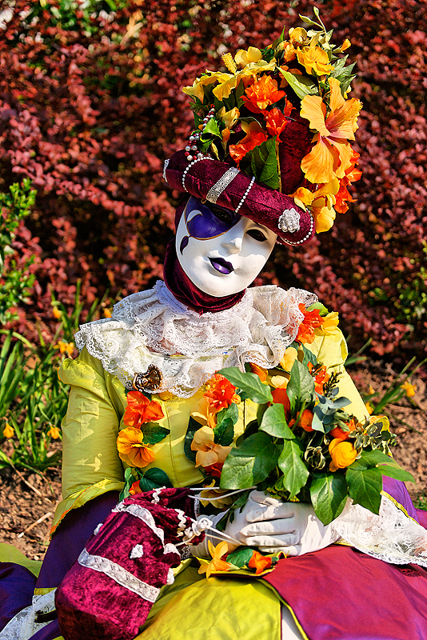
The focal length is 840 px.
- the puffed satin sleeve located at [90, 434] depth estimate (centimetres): 146
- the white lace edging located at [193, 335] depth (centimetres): 151
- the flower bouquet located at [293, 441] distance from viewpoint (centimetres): 126
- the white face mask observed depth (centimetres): 144
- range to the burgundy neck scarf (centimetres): 148
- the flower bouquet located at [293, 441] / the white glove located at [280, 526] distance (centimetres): 14
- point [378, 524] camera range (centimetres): 136
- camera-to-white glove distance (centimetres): 129
